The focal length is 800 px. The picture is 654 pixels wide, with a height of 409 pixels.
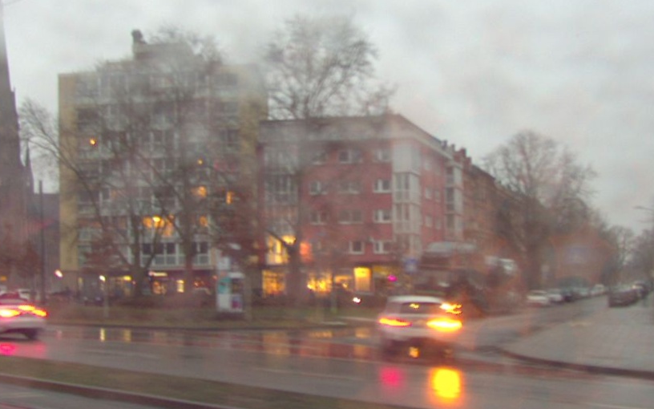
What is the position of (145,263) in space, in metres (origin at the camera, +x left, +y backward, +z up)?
(17.90, -76.75, -5.55)

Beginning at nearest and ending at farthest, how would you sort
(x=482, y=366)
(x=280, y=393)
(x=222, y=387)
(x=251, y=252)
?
(x=280, y=393) → (x=222, y=387) → (x=482, y=366) → (x=251, y=252)

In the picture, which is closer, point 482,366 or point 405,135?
point 482,366

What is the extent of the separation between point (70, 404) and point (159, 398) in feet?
3.92

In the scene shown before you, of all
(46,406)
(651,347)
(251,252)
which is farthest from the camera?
(251,252)

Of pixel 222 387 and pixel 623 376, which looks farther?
pixel 623 376

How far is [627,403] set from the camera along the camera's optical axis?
11.5 m

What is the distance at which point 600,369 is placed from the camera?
652 inches

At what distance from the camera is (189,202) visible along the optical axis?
192ft

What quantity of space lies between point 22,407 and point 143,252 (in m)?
55.5

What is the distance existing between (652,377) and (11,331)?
17.7 metres

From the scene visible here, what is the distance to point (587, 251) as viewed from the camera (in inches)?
1306

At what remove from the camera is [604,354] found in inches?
813

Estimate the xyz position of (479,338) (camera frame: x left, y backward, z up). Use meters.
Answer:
(-3.53, -19.15, -3.07)

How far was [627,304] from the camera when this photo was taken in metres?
73.7

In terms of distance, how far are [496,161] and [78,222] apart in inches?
1653

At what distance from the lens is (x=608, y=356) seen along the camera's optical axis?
1988cm

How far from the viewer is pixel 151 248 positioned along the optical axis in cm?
7687

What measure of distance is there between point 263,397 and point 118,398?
6.28ft

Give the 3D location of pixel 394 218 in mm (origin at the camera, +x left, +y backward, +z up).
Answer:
(-6247, -77874, -1445)

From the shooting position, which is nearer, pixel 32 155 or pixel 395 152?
pixel 32 155

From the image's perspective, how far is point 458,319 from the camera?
19280mm

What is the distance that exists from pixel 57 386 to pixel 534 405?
6.64 metres
